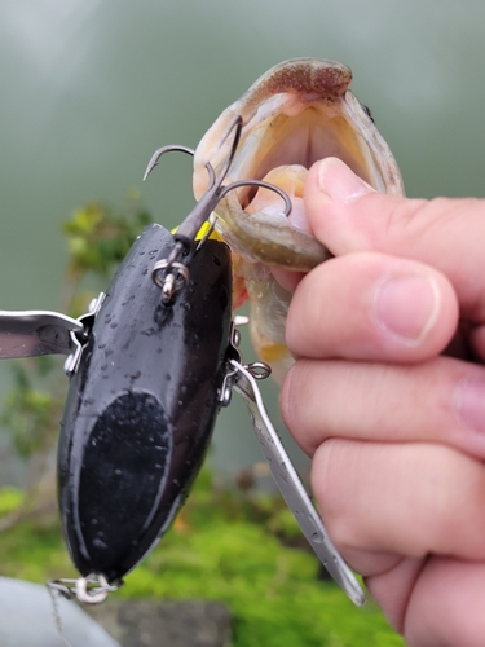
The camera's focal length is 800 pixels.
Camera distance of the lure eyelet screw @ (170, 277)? Roughly 0.140 m.
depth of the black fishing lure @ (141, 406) 0.138 m.
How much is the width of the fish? Approximately 0.050 m.
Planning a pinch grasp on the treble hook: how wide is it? About 0.026 m across.
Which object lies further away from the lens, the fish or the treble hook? It's the fish.
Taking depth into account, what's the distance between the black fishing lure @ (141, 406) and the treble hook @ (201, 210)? The distance is about 0.037 m.
